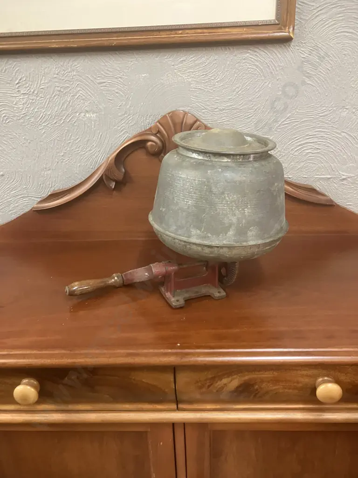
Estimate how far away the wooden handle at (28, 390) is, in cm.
74.6
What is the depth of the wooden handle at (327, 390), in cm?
71.9
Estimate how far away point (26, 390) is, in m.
0.727
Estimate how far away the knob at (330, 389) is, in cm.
71.9
